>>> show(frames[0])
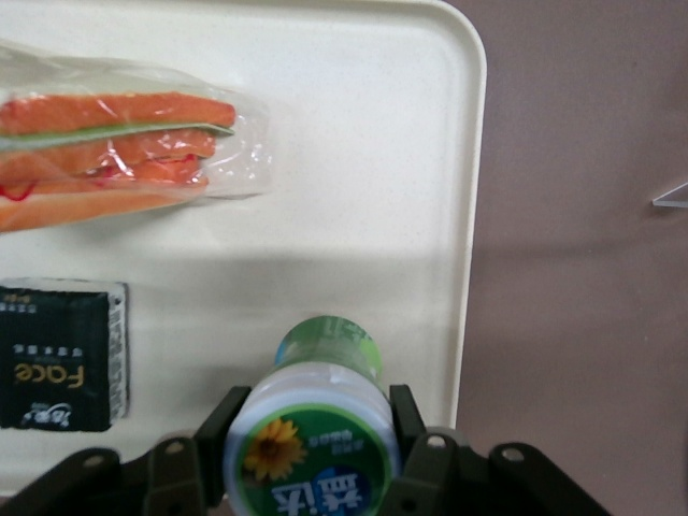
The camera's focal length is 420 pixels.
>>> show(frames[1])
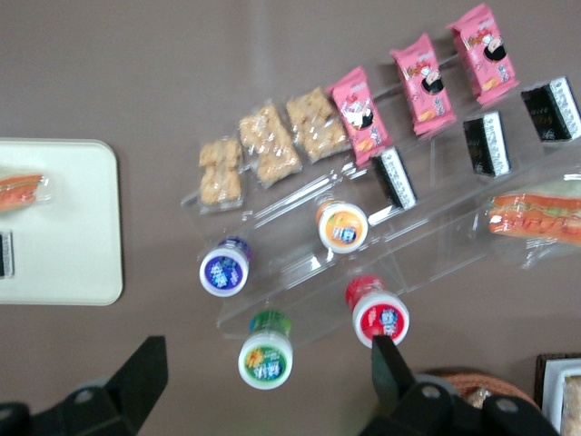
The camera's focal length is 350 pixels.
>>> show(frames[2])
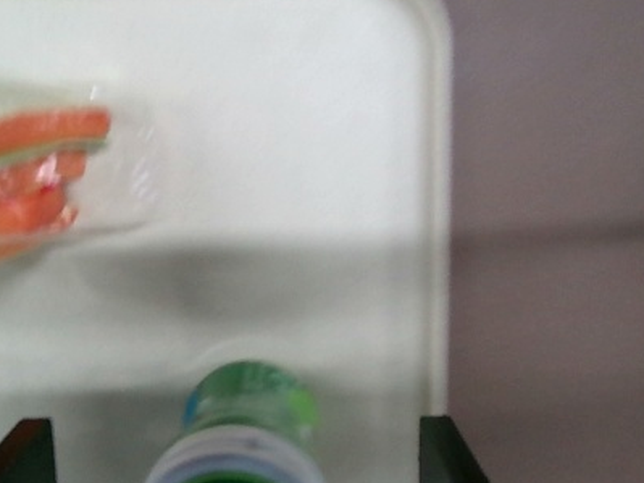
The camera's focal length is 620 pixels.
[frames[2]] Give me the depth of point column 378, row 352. 9.8 inches
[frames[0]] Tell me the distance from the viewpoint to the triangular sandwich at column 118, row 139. 6.0 inches
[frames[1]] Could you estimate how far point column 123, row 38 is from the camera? 20.9 inches
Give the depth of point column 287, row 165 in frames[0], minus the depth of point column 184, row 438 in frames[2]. 1.5 inches
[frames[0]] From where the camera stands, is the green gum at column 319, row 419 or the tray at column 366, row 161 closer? the green gum
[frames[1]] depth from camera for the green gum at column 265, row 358 14.0 inches
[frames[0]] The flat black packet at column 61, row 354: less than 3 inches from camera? nope
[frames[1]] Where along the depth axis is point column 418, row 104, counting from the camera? 19.1 inches
